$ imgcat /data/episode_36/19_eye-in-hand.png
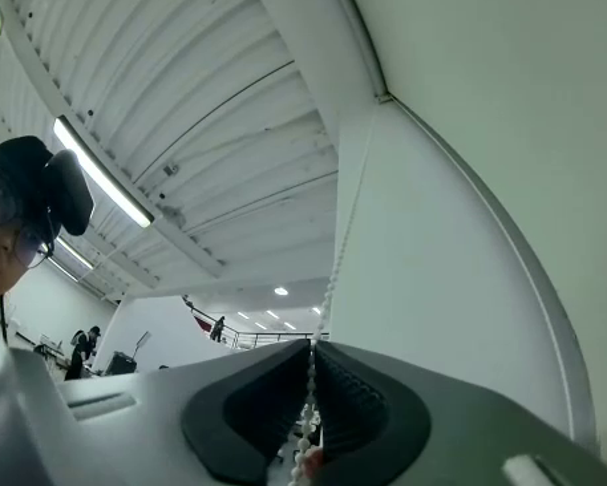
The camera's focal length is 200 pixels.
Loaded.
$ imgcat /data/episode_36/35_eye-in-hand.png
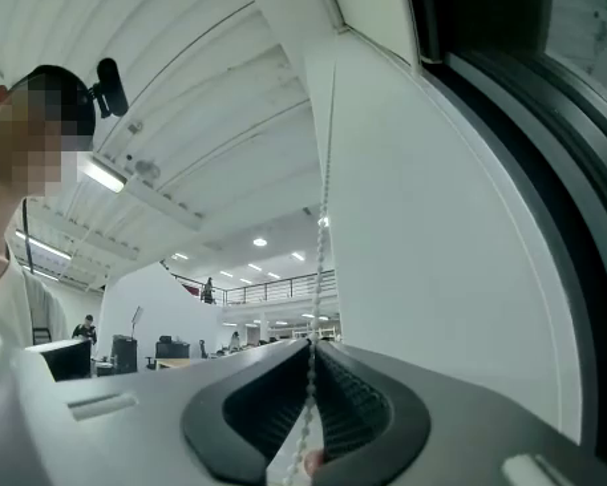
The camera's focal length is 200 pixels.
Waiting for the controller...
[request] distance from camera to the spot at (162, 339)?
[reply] About 3.881 meters
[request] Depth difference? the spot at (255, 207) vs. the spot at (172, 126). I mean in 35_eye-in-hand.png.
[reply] About 0.741 meters
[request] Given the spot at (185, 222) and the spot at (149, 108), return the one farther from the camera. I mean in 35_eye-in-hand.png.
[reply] The spot at (185, 222)
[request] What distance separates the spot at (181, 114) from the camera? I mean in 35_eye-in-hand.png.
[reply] About 1.180 meters
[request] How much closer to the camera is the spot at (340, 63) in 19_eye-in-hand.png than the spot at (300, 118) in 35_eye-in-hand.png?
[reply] 0.718 meters
